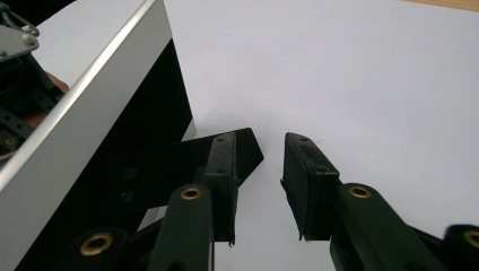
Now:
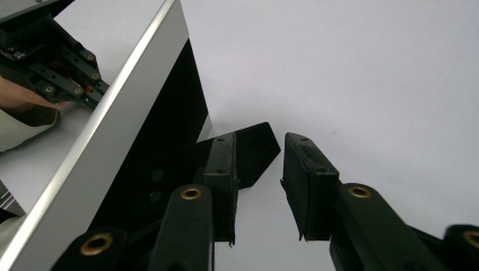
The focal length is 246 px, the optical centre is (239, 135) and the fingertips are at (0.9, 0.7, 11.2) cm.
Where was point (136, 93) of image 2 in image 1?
[110, 84]
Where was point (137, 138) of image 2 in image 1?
[108, 134]
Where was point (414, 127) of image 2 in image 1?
[395, 139]
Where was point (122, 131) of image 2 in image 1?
[92, 123]
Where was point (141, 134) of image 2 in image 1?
[115, 129]
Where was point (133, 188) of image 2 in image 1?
[104, 185]
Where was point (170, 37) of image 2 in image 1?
[150, 35]
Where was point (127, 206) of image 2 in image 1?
[95, 204]
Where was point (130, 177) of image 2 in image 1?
[100, 174]
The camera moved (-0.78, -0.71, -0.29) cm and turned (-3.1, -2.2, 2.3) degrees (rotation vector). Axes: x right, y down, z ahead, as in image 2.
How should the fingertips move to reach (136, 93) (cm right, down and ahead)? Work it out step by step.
In image 1: (110, 84)
Lens distortion: small
With the camera's turn undone = (110, 84) rotated by (3.1, 2.2, -2.3) degrees = (118, 76)
Shift in x = 118 - 136 = -18 px
Pixels from centre = 118 - 239 = -121 px
Depth = (focal length * move right - pixels from centre * move ahead) / shift = (246 * (-0.78) - (-121) * (-0.29)) / (-18) = (-191.88 - 35.09) / (-18) = -226.97 / (-18) = 12.6 cm
Right of the camera = (x - centre x) * depth / focal length = (136 - 239) * 12.6 / 246 = -5.3 cm
Down from the camera = (y - centre y) * depth / focal length = (93 - 135) * 12.6 / 246 = -2.2 cm
Offset = (right, down, depth) - fingertips = (-5.3, -2.2, 12.6) - (0.9, 0.7, 11.2) = (-6.2, -2.9, 1.4) cm
Would closing now pinch that exact spot? no
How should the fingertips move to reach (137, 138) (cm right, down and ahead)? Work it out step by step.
In image 1: (108, 134)
Lens distortion: small
With the camera's turn undone = (108, 134) rotated by (3.1, 2.2, -2.3) degrees = (120, 126)
Shift in x = 120 - 137 = -17 px
Pixels from centre = 120 - 239 = -119 px
Depth = (focal length * move right - pixels from centre * move ahead) / shift = (246 * (-0.78) - (-119) * (-0.29)) / (-17) = (-191.88 - 34.51) / (-17) = -226.39 / (-17) = 13.3 cm
Right of the camera = (x - centre x) * depth / focal length = (137 - 239) * 13.3 / 246 = -5.5 cm
Down from the camera = (y - centre y) * depth / focal length = (138 - 135) * 13.3 / 246 = 0.2 cm
Offset = (right, down, depth) - fingertips = (-5.5, 0.2, 13.3) - (0.9, 0.7, 11.2) = (-6.4, -0.5, 2.1) cm
Would closing now pinch that exact spot? no
